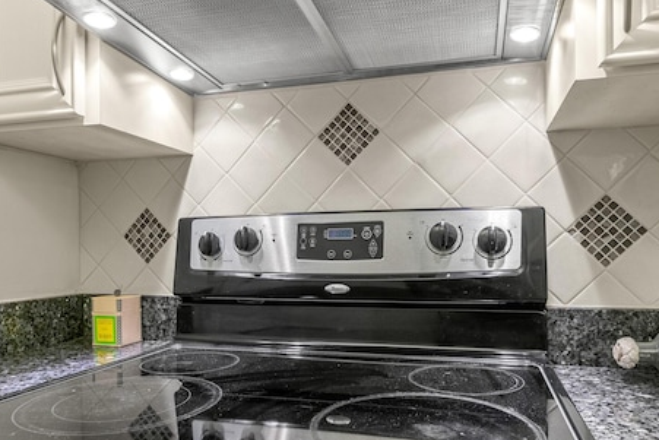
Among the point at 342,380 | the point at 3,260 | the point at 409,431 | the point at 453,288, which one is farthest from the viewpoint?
the point at 3,260

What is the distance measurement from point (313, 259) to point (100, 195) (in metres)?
0.70

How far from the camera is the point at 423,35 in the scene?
1.03 meters

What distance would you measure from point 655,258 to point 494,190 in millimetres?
348

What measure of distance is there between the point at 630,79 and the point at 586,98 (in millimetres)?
104

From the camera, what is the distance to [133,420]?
27.5 inches

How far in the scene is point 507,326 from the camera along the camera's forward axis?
1.03 m

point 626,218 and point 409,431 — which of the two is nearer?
point 409,431

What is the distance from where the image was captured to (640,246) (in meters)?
1.05

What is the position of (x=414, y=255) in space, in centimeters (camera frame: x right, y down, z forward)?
(18, 7, 108)

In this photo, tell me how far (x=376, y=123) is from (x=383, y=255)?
33 centimetres

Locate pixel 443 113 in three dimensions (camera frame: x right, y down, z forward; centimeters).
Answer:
(26, -25, 119)

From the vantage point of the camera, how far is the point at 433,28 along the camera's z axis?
3.28ft

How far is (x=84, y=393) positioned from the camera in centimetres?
84

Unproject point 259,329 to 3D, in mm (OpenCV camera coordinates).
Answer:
(-163, 256, 1183)

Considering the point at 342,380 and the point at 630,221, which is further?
the point at 630,221

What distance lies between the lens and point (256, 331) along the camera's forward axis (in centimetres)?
118

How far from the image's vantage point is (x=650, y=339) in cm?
102

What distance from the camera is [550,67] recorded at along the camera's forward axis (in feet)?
3.48

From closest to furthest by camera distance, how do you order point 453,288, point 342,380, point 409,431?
point 409,431
point 342,380
point 453,288

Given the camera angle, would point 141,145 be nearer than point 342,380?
No

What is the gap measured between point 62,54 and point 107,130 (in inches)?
6.5

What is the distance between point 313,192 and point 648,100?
715mm
